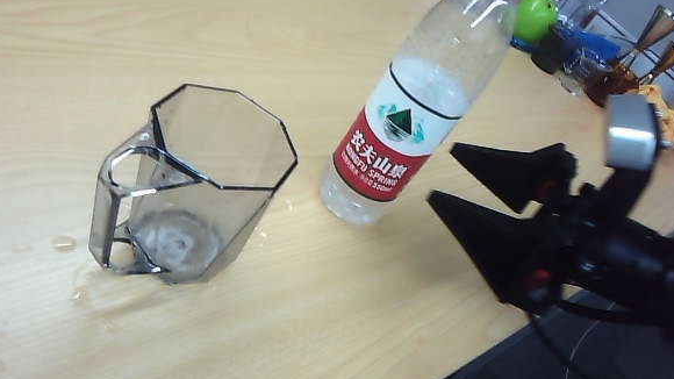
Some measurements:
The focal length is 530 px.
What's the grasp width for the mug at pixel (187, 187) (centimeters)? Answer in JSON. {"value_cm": 8.8}
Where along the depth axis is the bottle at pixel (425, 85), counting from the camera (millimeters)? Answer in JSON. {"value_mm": 331}
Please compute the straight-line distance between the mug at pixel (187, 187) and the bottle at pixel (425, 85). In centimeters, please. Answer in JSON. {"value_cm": 16.4}
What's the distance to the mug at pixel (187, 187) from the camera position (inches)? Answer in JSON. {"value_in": 10.2}
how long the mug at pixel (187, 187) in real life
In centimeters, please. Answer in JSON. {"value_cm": 12.9}
